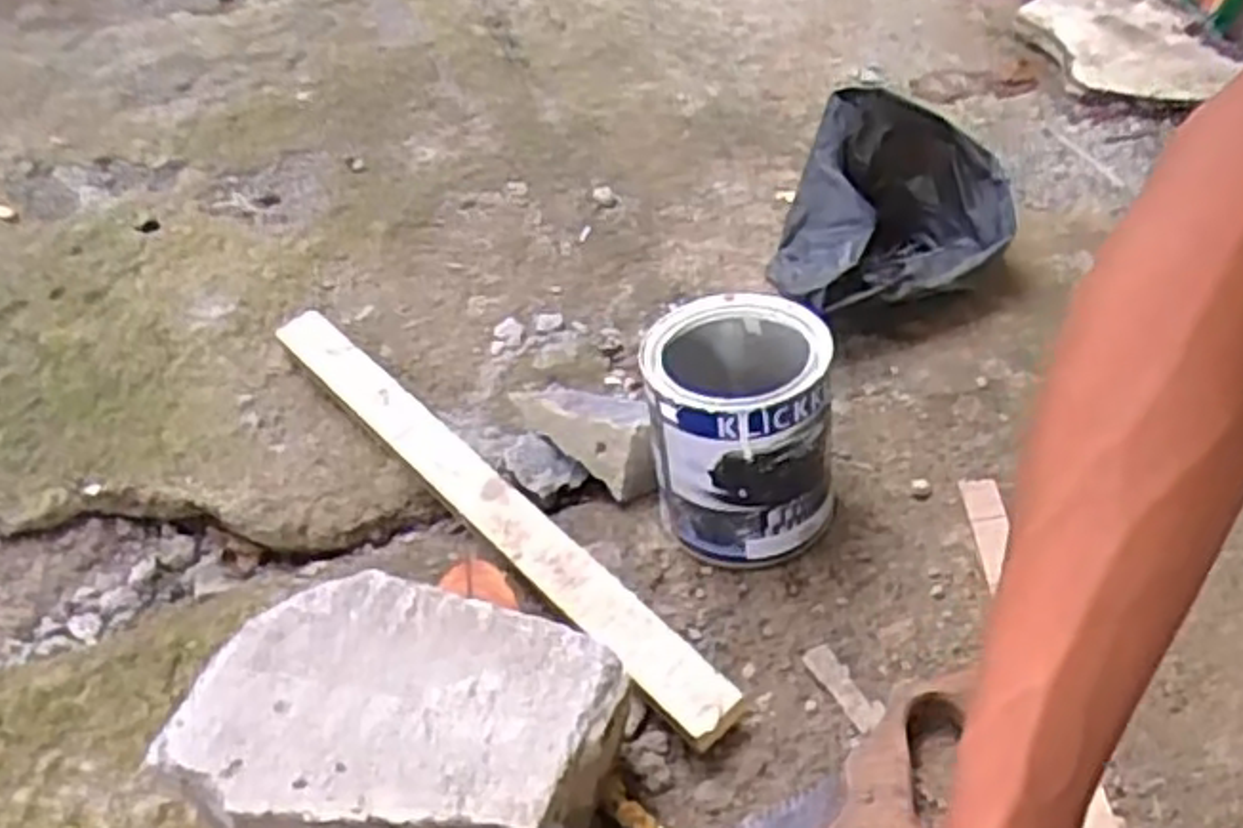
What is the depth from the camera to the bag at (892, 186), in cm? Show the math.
Edges: (902, 95), (826, 314)
Actual size across the view ≈ 18.0 cm
Size in pixels = √((902 - 826)² + (314 - 95)²) = 232 px
Focal length ≈ 1090 px
Distance = focal length · actual size / size in pixels = 1090 · 18.0 / 232 = 84.6 cm
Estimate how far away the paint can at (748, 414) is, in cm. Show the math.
Edges: (736, 292), (736, 568)
Actual size across the view ≈ 16.9 cm
Size in pixels = 568 - 292 = 276 px
Distance = focal length · actual size / size in pixels = 1090 · 16.9 / 276 = 66.7 cm
